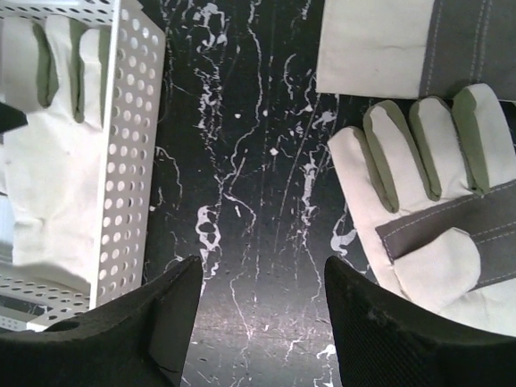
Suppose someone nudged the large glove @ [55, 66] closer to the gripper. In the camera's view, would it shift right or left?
Right
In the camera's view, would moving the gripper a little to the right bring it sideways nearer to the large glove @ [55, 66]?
No
